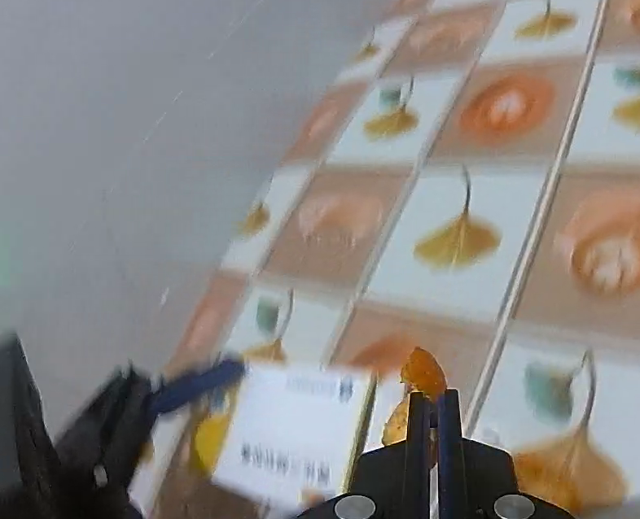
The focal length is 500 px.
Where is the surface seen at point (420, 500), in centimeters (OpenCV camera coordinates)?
(1.6, 4.2, 7.8)

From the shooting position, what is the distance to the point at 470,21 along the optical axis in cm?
38.1

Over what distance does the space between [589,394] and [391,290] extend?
0.417ft

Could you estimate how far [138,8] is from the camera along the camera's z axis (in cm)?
36.6

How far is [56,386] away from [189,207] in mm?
188

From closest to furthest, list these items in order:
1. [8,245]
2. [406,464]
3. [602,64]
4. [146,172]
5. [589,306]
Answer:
[406,464] < [589,306] < [602,64] < [8,245] < [146,172]

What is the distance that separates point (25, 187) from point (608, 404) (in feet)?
1.29

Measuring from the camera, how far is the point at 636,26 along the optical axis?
10.11 inches

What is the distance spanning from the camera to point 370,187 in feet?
1.10

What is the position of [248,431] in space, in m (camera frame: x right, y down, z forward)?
(-0.039, 0.086, 0.245)

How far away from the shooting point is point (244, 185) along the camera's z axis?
458mm

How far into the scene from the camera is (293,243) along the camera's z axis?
0.35 metres

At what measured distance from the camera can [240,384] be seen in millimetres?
265

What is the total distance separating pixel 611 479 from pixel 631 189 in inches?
5.46

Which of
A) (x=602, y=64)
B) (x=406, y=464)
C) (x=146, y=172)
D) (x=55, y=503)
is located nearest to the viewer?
(x=406, y=464)

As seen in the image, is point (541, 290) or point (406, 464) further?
point (541, 290)

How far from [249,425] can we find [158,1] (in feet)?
1.14

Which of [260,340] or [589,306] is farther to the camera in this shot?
[260,340]

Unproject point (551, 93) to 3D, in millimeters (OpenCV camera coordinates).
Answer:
(138, -106, 275)

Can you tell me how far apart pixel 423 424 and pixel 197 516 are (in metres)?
0.24

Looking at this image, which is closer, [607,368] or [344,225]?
[607,368]

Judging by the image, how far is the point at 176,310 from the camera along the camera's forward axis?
0.43m

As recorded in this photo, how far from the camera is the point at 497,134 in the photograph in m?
0.29
